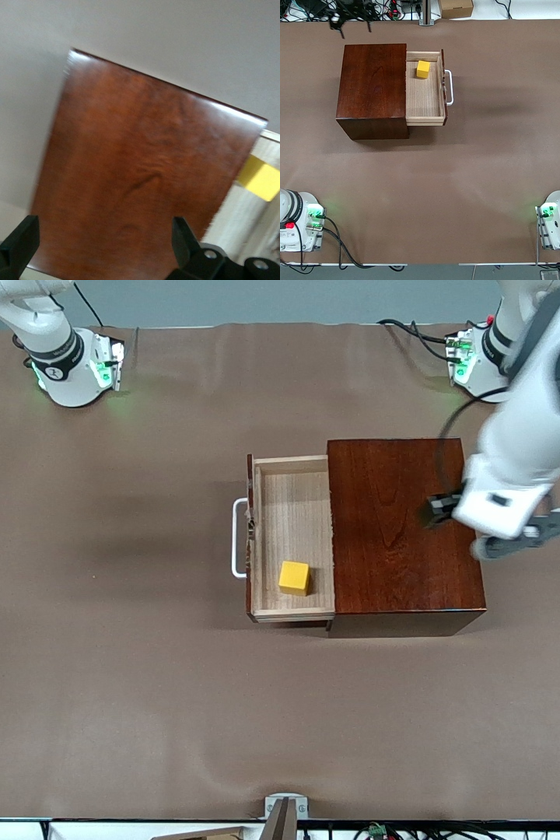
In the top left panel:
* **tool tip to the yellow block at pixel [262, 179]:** 0.292 metres
